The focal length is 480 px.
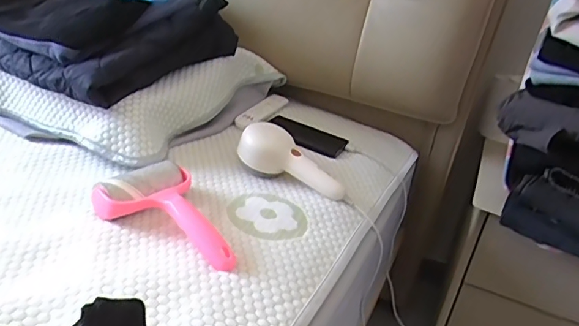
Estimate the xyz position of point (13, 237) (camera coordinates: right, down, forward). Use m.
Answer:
(-0.304, 0.082, 0.531)

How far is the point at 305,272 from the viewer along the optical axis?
21.37 inches

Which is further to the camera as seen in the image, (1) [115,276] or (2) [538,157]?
(2) [538,157]

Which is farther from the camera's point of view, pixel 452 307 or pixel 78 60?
pixel 452 307

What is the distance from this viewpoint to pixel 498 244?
80.1 cm

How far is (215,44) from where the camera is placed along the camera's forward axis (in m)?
0.846

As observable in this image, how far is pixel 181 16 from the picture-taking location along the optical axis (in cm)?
78.5

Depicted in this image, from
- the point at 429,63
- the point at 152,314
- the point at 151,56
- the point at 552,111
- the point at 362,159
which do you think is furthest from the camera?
the point at 429,63

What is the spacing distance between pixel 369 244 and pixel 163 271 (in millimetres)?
294

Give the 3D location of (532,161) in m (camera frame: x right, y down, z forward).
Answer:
(0.344, -0.002, 0.683)

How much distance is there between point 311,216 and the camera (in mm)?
641

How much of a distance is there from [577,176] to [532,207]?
0.074m

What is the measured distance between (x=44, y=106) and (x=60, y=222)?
27.6 cm

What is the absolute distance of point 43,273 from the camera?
48.8 cm

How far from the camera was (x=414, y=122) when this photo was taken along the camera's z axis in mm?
927

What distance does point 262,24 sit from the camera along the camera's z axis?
1034 mm

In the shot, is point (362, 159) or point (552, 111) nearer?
point (552, 111)

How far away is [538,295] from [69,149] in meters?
0.793

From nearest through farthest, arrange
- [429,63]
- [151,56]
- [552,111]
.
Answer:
1. [552,111]
2. [151,56]
3. [429,63]

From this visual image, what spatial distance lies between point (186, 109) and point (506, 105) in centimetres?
49.1

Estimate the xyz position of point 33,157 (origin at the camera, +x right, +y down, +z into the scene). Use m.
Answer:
(-0.369, -0.008, 0.697)

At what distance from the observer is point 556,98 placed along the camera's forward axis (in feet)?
2.194

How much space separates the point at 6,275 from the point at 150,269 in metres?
0.138
